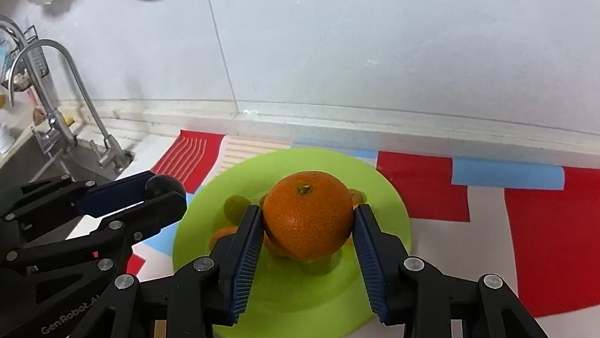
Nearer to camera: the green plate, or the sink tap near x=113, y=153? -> The green plate.
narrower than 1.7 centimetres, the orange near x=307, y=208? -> No.
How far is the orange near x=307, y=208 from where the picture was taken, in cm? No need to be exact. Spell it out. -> Eleven centimetres.
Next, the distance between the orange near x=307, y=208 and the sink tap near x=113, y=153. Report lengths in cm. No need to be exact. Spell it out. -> Forty-two centimetres.
